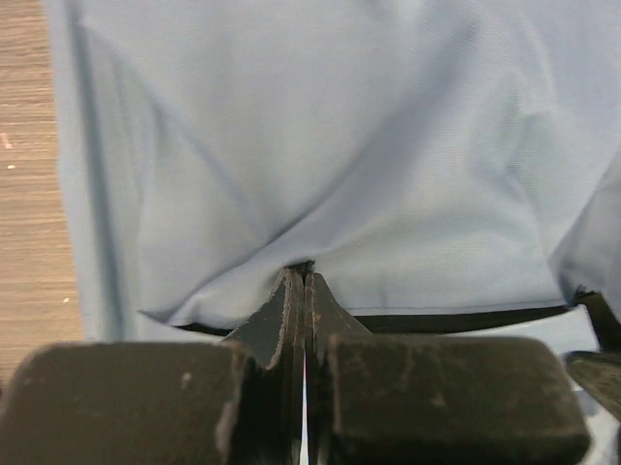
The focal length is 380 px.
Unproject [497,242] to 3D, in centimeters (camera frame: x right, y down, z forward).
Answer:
(8.0, 0.3, 16.2)

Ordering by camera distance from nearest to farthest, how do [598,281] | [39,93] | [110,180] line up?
[110,180]
[598,281]
[39,93]

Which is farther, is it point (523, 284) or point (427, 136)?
point (523, 284)

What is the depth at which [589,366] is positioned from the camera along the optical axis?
0.173 meters

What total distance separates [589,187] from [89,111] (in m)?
0.217

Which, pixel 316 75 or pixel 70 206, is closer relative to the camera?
pixel 316 75

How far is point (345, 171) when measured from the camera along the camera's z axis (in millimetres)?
152

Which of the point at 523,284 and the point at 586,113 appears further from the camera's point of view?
the point at 523,284

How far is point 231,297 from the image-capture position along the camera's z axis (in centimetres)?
16.9

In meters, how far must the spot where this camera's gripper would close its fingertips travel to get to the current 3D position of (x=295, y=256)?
0.012

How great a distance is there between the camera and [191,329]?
17.8 cm

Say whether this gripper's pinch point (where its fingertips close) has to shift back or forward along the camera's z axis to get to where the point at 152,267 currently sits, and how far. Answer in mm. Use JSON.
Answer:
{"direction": "forward", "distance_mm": 23}

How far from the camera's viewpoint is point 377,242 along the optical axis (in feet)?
0.520

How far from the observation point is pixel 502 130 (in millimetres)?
142

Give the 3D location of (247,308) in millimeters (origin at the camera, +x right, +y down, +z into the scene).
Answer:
(-28, 33, 170)

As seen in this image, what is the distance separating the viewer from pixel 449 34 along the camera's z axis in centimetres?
13.6

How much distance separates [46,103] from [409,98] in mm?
245

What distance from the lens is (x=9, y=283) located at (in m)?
0.280

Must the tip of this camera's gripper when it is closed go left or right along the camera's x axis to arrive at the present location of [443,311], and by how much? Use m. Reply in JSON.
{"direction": "right", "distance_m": 0.064}

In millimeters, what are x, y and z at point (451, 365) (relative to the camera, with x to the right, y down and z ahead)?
(12, 11, 33)

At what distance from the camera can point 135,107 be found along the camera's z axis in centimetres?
15.5

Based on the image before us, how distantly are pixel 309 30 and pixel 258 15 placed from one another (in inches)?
0.74

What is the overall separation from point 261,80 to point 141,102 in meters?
0.052

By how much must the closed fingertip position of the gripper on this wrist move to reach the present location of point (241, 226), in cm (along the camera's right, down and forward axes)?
(-2.6, -2.2, 1.2)

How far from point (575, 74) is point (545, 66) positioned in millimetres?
14

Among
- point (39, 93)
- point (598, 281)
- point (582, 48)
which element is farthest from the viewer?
point (39, 93)

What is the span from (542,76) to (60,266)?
31.3 cm
